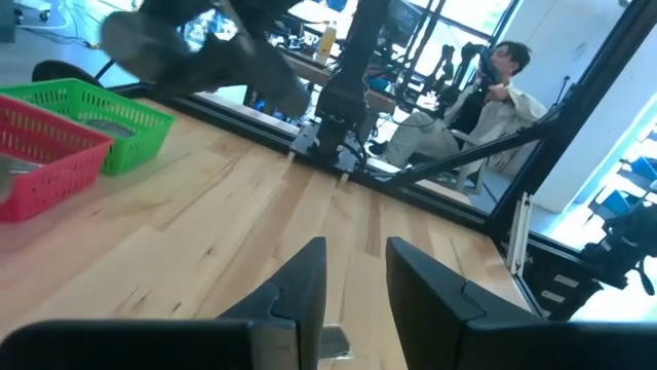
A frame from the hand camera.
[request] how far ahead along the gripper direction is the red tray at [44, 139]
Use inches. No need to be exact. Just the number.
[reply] 10
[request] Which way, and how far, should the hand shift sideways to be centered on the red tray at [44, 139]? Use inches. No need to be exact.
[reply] 13 left
